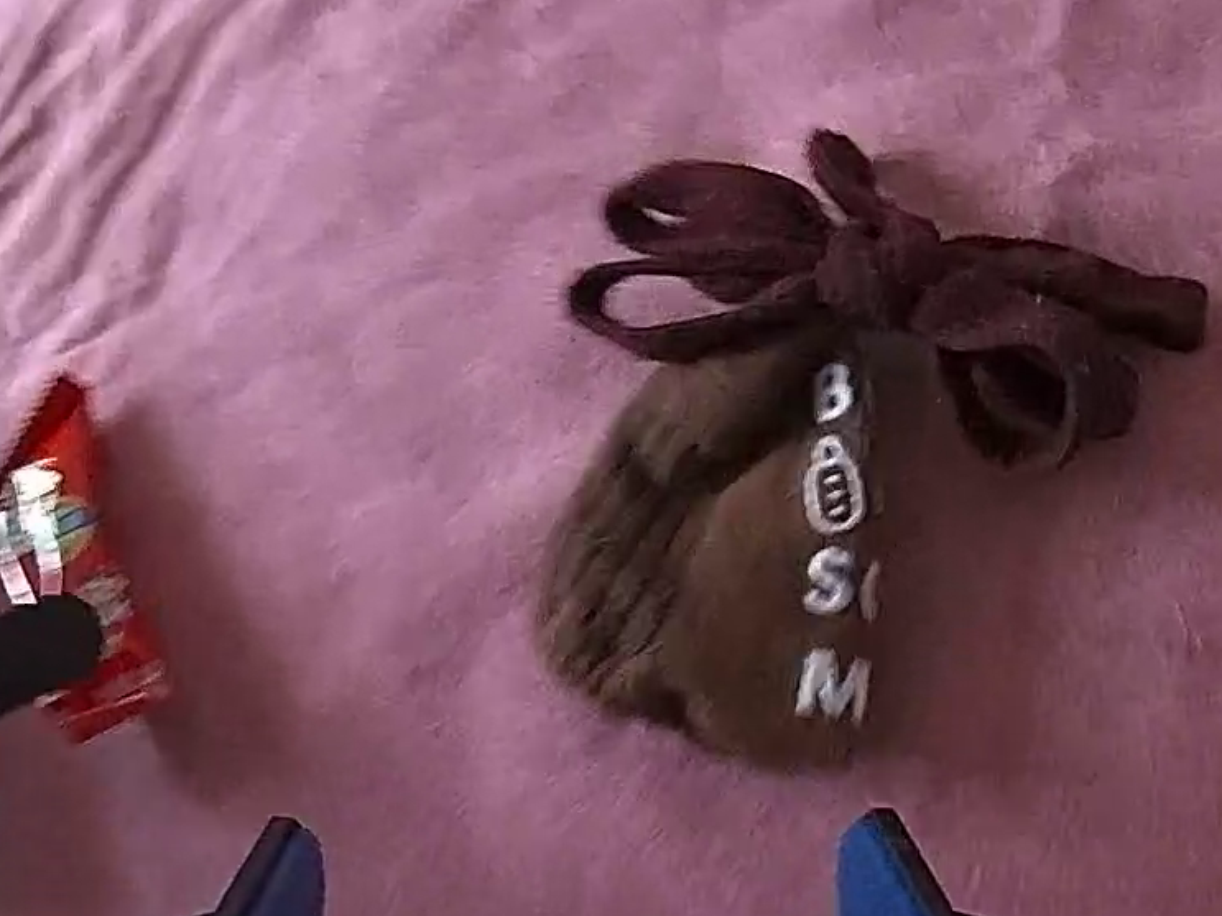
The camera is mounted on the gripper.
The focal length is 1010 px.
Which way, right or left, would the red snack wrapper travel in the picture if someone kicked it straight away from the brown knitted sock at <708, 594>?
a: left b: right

a

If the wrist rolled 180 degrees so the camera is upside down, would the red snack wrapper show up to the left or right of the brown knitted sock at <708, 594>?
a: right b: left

a

